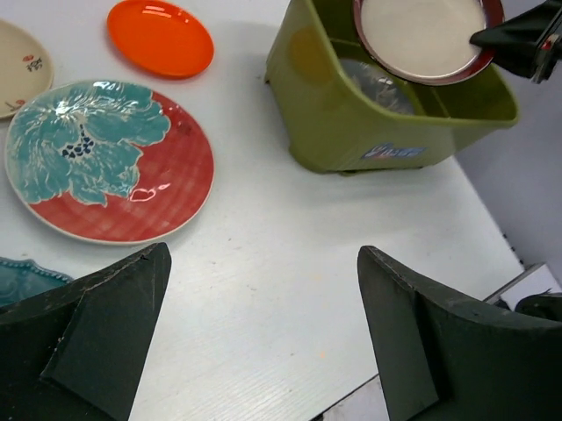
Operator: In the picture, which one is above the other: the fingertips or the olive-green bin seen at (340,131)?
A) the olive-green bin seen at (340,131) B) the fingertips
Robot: A
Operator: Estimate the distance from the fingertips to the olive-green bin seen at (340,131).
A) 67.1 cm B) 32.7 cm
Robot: B
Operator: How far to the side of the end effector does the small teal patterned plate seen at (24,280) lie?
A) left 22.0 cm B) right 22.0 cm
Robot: A
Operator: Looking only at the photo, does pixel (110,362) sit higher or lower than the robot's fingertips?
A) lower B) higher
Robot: A
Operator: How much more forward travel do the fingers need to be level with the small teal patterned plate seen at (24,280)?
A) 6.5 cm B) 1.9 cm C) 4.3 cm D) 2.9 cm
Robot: A
